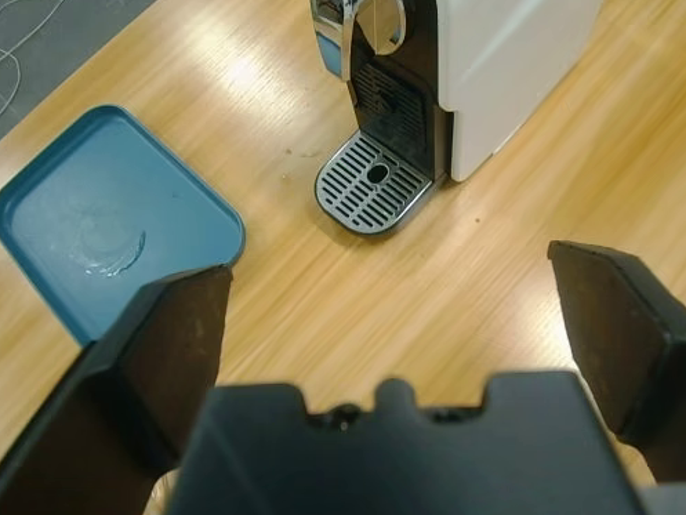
Of the surface at 460,392 and the surface at 294,159, the one farther from the camera is the surface at 294,159.
Of the surface at 77,72 and the round slotted drip grate at 374,185, the one farther from the camera is the surface at 77,72.
Of the surface at 351,40 and the surface at 679,278, the one farther from the camera is the surface at 679,278.
From the lens, the surface at 222,245 is about 0.381 m away.
